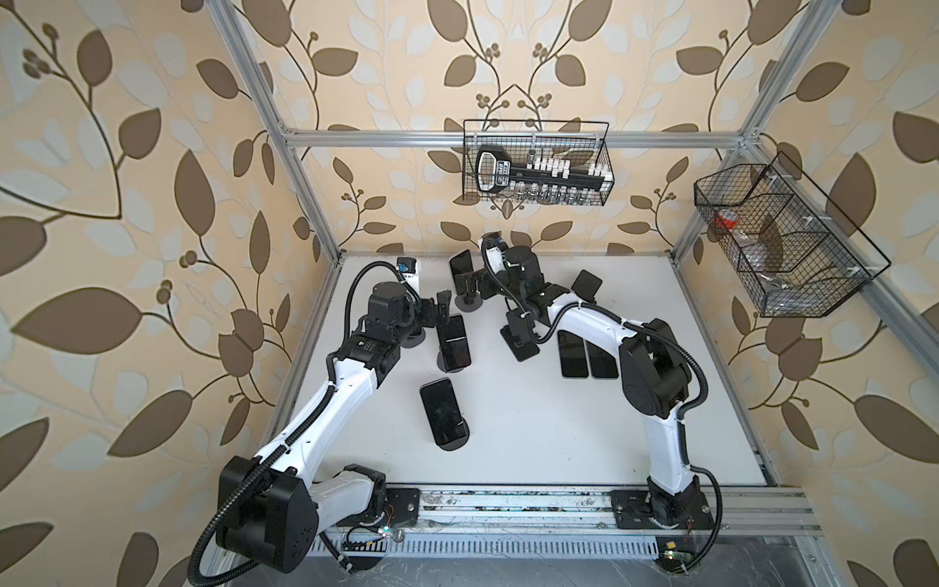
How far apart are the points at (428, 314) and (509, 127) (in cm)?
54.5
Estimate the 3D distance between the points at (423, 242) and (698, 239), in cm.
90.9
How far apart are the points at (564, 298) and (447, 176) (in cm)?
54.7
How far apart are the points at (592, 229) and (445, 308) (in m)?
0.678
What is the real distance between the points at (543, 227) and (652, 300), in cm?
40.7
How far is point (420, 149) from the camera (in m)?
0.979
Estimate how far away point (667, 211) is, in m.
1.124
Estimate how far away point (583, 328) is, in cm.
63.2
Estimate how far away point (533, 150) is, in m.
0.812
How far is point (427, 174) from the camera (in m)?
1.040
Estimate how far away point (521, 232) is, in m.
1.217
